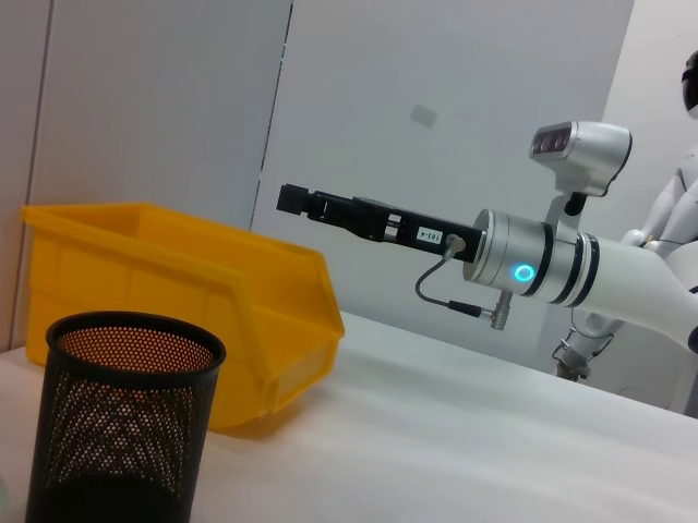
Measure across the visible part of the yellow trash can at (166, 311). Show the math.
Actual span ≈ 24.0 cm
Endpoints: (29, 273), (333, 359)
Apparent span = √((333 − 29)² + (359 − 273)²) = 316 px
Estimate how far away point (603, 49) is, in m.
0.76
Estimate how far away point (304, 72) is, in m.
0.85
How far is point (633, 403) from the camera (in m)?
0.73
